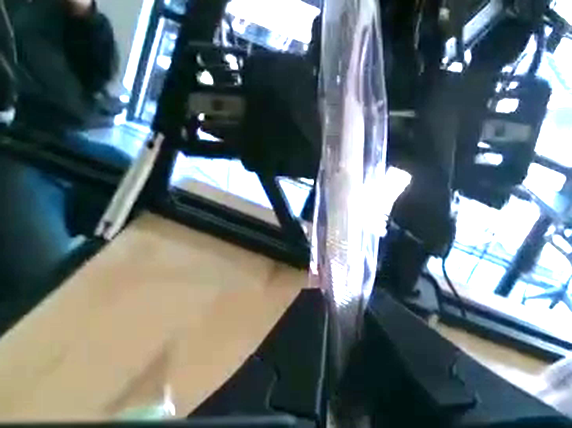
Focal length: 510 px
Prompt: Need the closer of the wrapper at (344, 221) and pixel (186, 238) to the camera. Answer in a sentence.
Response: Checking the wrapper at (344, 221) against pixel (186, 238), the one with less depth is the wrapper at (344, 221).

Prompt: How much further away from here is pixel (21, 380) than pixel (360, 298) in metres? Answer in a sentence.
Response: The front-to-back separation from pixel (360, 298) back to pixel (21, 380) is 0.267 m.

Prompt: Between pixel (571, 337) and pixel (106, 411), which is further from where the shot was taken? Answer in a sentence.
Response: From the camera's viewpoint, the farther of pixel (106, 411) and pixel (571, 337) is pixel (571, 337).

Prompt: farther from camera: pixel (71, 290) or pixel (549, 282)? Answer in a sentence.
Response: Of pixel (71, 290) and pixel (549, 282), the more remote from the camera is pixel (549, 282).

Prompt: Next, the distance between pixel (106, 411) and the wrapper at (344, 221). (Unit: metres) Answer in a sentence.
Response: The Euclidean distance from pixel (106, 411) to the wrapper at (344, 221) measures 0.330 m.

